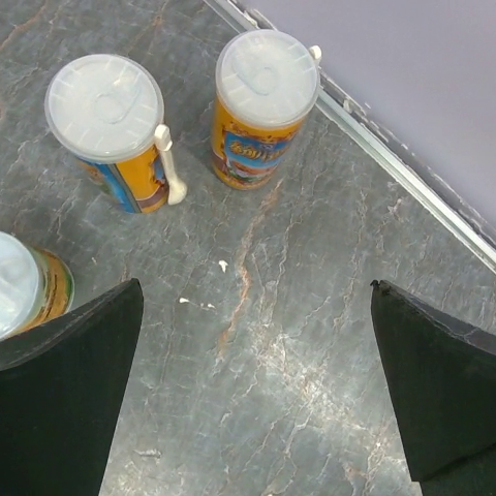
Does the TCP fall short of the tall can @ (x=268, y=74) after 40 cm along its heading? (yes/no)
No
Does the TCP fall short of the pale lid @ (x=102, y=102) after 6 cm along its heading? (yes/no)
Yes
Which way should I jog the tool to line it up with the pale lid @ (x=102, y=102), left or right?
The pale lid @ (x=102, y=102)? left.
